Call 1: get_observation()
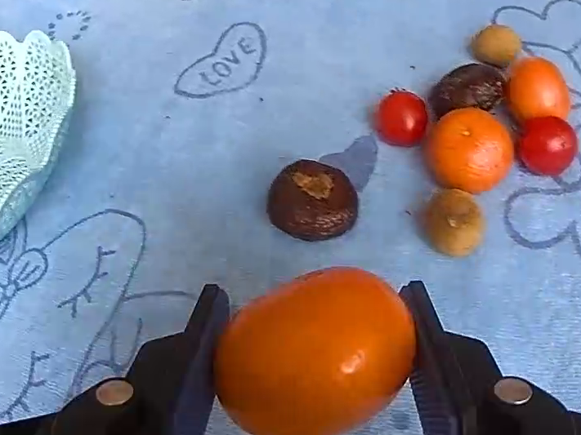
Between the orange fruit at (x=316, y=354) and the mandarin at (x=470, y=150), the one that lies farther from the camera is the mandarin.
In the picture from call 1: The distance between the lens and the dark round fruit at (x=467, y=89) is 23.8 centimetres.
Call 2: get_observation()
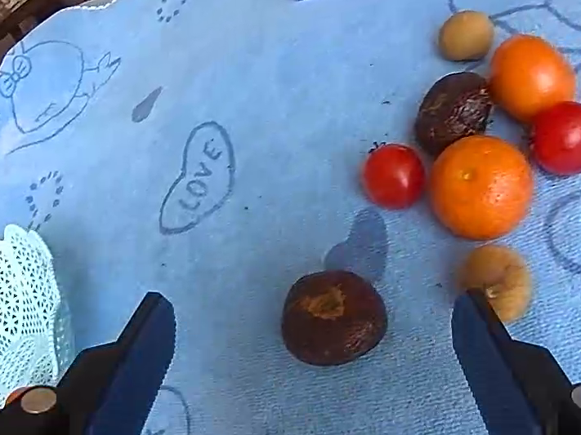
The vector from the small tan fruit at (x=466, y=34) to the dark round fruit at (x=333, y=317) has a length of 14.8 centimetres.
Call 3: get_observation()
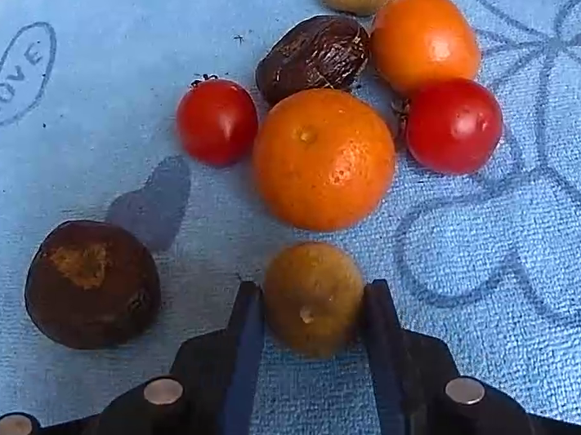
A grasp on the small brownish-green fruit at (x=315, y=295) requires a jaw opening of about 2.3 centimetres.
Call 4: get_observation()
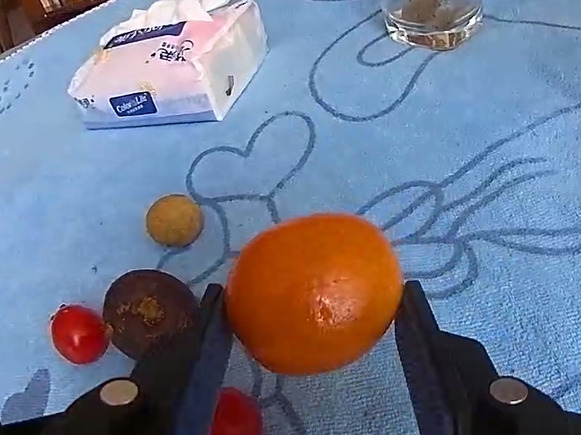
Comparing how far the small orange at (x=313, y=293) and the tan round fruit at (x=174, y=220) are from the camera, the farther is the tan round fruit.
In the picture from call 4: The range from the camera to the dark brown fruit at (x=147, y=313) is 18.8 centimetres.
